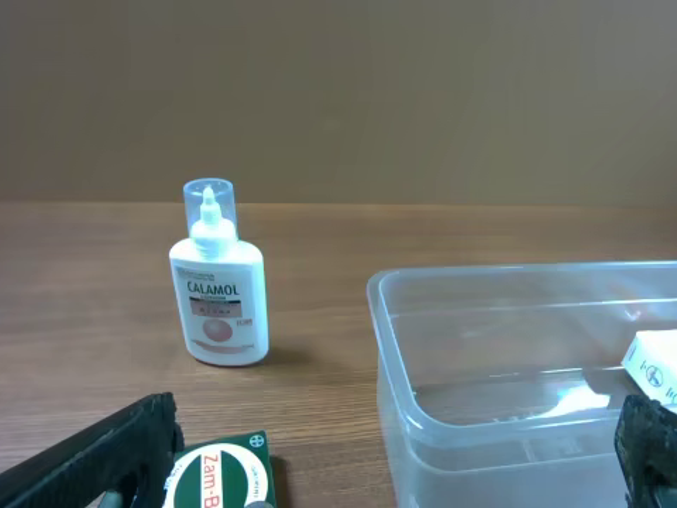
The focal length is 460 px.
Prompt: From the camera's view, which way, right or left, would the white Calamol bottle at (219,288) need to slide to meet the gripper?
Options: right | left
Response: right

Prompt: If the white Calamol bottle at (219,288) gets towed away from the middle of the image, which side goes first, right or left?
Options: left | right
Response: left

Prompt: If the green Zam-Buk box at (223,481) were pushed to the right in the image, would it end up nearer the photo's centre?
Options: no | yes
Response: yes

